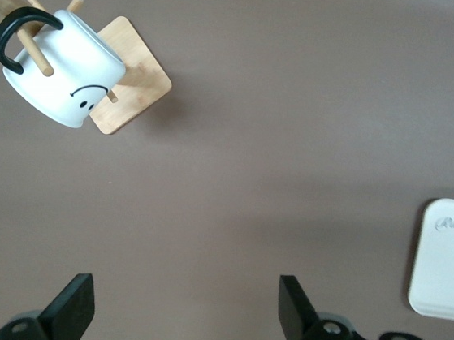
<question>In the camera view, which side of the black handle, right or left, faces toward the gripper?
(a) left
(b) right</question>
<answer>(b) right</answer>
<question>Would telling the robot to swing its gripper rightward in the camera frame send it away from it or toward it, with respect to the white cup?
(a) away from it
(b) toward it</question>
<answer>(a) away from it</answer>
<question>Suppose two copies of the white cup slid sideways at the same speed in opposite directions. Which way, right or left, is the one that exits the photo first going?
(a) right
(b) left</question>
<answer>(b) left</answer>
